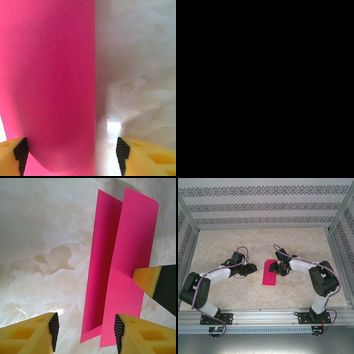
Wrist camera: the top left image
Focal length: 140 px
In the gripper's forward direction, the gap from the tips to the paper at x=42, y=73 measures 21 millimetres.
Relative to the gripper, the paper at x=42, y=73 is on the left.
